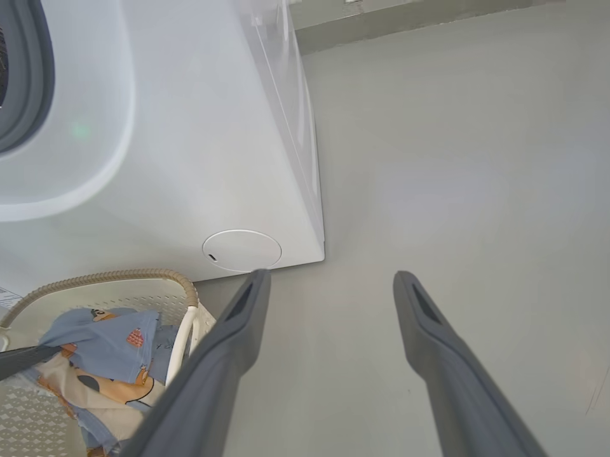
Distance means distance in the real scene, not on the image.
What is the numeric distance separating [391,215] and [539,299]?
0.749 feet

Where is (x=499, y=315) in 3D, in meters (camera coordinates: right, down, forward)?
(0.241, 0.108, 0.375)

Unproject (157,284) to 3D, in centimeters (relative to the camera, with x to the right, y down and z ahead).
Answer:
(-18.3, 7.0, 39.7)

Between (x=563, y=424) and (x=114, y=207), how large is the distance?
53.1cm

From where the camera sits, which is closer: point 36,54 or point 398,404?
point 36,54

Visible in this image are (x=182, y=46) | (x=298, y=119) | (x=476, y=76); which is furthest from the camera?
(x=476, y=76)

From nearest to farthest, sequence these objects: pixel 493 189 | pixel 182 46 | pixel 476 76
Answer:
pixel 182 46
pixel 493 189
pixel 476 76

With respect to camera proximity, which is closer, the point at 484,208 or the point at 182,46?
the point at 182,46

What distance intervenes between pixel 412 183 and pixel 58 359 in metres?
0.527

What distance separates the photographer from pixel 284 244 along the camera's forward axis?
0.424 m

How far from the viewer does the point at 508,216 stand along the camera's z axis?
44.8 centimetres

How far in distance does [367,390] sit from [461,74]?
0.683m

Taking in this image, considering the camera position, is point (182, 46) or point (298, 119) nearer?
point (182, 46)

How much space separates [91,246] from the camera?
1.353ft

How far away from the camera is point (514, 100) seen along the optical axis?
590 mm

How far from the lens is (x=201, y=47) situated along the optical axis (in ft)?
0.706

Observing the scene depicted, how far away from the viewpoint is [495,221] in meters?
0.449

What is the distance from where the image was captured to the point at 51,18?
0.215 metres

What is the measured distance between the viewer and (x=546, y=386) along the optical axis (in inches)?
12.64

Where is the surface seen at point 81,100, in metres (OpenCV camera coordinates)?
(-0.190, -0.109, 0.267)

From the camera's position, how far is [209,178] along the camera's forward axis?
1.043ft

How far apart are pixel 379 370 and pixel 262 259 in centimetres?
21.4

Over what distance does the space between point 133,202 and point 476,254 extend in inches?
17.33
